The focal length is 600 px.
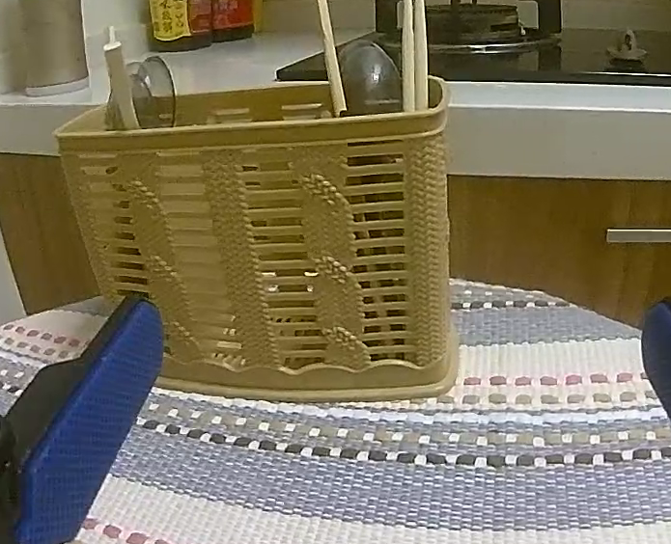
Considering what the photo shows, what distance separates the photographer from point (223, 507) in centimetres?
24.0

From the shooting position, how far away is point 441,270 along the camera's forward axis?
0.257 m

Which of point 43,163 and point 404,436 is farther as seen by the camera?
point 43,163

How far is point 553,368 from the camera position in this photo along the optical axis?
0.288 meters

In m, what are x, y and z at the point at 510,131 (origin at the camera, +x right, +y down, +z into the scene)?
(0.115, -0.091, 0.371)

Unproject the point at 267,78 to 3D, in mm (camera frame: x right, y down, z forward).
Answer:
(-62, -170, 508)

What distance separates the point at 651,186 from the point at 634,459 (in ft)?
0.716

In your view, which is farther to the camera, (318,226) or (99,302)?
(99,302)

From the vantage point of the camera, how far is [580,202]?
38.7 centimetres

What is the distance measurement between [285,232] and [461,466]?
0.411 ft

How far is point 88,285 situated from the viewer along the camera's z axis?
0.593m

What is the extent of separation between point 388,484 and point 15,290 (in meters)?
0.567

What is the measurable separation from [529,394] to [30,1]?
0.550 m

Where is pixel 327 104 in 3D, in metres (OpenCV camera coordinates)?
(-0.005, -0.084, 0.291)

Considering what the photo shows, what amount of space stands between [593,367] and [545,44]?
0.422 meters

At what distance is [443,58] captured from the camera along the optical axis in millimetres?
535

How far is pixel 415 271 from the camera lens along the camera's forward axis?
25.5 centimetres

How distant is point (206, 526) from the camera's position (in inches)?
9.12

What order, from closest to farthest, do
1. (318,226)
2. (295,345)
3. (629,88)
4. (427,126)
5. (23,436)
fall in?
1. (23,436)
2. (427,126)
3. (318,226)
4. (295,345)
5. (629,88)

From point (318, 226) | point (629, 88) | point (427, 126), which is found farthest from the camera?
point (629, 88)

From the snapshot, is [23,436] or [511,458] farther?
[511,458]

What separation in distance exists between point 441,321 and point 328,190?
0.082 metres

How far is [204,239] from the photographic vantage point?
26.0 centimetres
